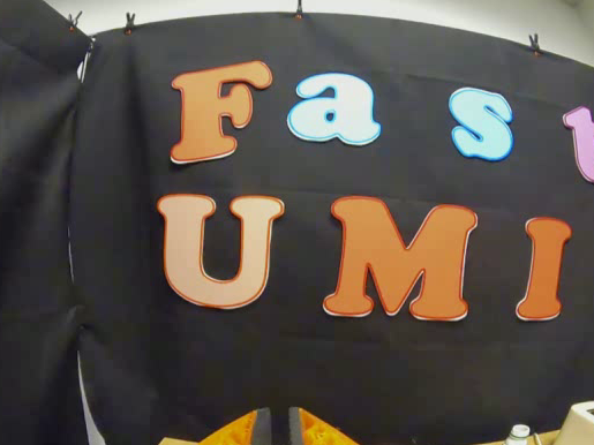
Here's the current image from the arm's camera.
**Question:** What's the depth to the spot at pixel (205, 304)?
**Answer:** Its depth is about 0.875 metres.

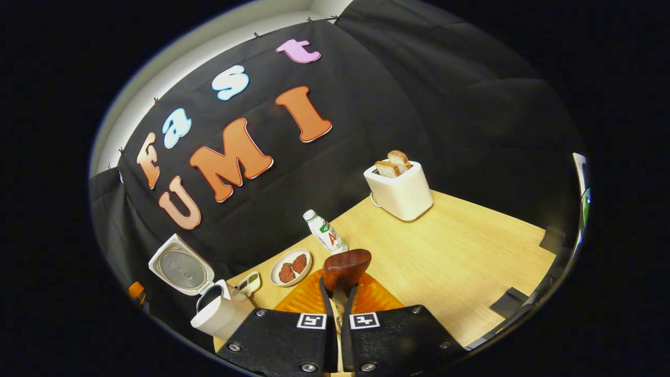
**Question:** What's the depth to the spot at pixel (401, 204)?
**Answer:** Its depth is about 0.449 metres.

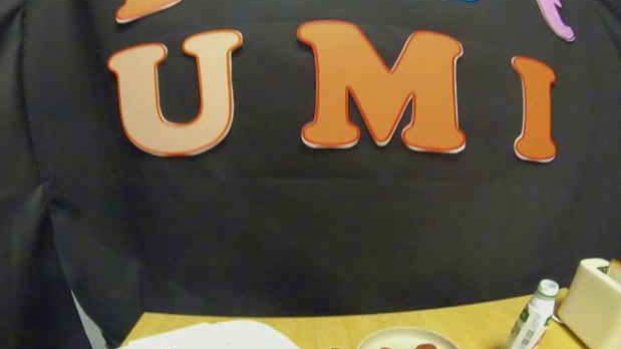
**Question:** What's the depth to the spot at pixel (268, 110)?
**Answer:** Its depth is about 0.646 metres.

